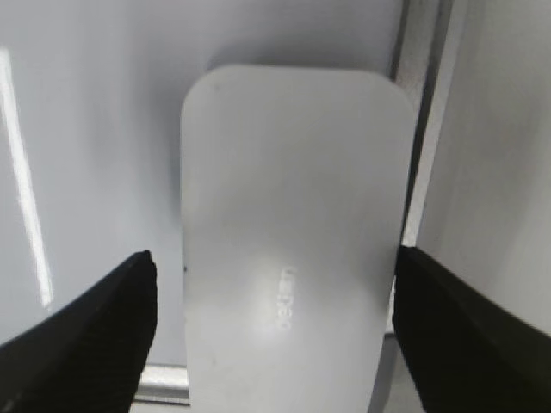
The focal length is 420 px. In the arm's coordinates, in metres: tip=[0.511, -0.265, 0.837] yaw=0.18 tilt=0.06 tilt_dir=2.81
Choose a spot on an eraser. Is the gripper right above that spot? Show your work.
Eraser: pixel (294, 214)
Spot straight below the gripper: (273, 278)
Error right in the image ≈ 0.006 m
Error up in the image ≈ 0.019 m
Image right, in the arm's axes = (cos(yaw), sin(yaw)) = (cos(0.18), sin(0.18)) = (0.984, 0.179)
Image up, in the arm's axes = (-sin(yaw), cos(yaw)) = (-0.179, 0.984)
Move = error right × image right + error up × image up = 0.006 × (0.984, 0.179) + 0.019 × (-0.179, 0.984) = (0.003, 0.020) m
New position = tip + move = (0.511, -0.265) + (0.003, 0.020) = (0.514, -0.245) m
Length of the move = √(0.003² + 0.020²) = 0.02022 m
Lined up (within 0.02 m)? 0.02022 ≥ 0.02, so no
